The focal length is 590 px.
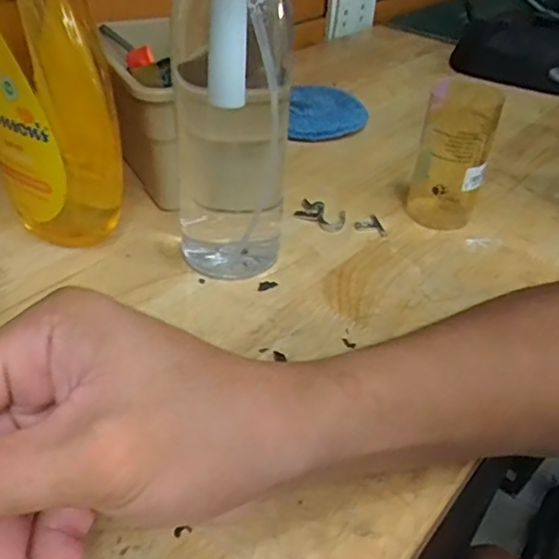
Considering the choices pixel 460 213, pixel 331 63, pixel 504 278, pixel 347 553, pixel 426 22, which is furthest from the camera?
pixel 426 22

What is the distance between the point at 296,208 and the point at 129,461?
318 mm

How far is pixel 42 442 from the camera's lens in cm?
16.2

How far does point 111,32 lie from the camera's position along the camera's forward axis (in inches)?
18.64

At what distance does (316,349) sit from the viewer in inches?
13.28

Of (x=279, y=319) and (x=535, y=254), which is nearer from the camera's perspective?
(x=279, y=319)

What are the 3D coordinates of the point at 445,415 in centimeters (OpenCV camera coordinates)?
(6.5, 5.4, 23.1)

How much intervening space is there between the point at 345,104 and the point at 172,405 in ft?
1.563

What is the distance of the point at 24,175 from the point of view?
1.203 ft

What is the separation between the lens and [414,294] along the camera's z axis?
15.01 inches

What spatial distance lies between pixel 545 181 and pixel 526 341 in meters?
0.304

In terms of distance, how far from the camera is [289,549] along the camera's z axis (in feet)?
0.802

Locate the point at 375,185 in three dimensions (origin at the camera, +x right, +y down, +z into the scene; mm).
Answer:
(81, -79, 493)

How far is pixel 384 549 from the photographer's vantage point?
24.6 centimetres

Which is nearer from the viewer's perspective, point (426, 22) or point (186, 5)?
point (186, 5)

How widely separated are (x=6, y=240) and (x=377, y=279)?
256 millimetres

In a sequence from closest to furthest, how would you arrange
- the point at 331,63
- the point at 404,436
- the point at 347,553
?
the point at 404,436 → the point at 347,553 → the point at 331,63

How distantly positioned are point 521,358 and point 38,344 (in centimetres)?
19.3

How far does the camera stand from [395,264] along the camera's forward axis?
0.405 m

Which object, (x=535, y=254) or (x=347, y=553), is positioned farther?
(x=535, y=254)

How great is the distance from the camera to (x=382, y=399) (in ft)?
0.699

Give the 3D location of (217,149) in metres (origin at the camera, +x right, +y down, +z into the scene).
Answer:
(-0.038, -0.079, 0.355)

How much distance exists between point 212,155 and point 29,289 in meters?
0.142
